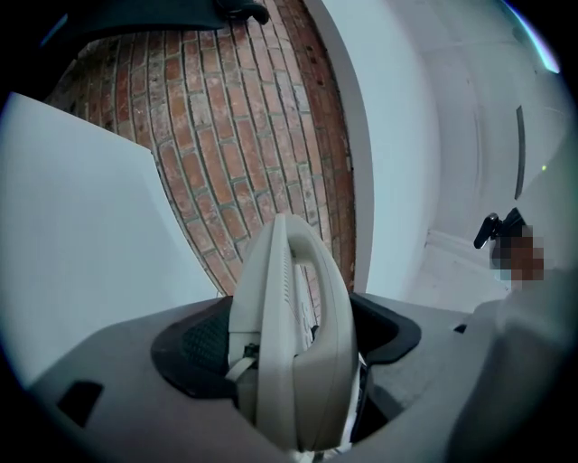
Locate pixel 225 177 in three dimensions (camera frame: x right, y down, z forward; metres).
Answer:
(-0.197, -0.160, 0.378)

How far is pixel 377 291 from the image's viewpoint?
84.4 centimetres

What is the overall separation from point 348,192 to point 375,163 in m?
0.19

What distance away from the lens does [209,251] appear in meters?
0.42

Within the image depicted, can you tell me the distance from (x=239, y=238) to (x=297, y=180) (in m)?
0.29

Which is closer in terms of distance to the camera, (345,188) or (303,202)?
(303,202)

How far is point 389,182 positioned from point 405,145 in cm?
28.6

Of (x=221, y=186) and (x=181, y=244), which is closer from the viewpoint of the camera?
(x=181, y=244)

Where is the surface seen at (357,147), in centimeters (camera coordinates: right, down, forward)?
(27.4, -33.8, 47.7)

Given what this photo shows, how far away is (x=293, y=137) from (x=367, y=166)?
12.11 inches

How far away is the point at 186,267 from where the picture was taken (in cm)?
30.9

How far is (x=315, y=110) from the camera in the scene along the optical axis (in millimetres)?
431

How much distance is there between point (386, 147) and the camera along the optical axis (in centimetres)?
45.9

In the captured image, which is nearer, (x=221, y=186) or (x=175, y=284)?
(x=175, y=284)

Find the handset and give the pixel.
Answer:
(336, 339)

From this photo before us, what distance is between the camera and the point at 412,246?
38.59 inches

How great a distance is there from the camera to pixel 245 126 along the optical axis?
354 millimetres

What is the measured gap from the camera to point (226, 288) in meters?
0.48
